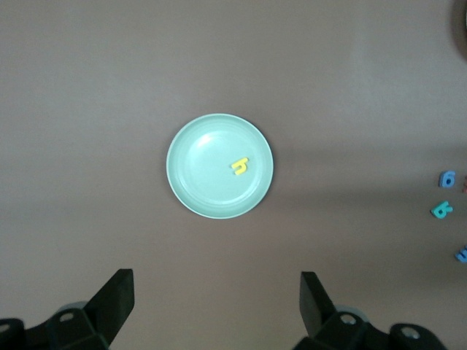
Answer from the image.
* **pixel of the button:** Not in frame
* **estimated width of the green plate:** 20.3 centimetres
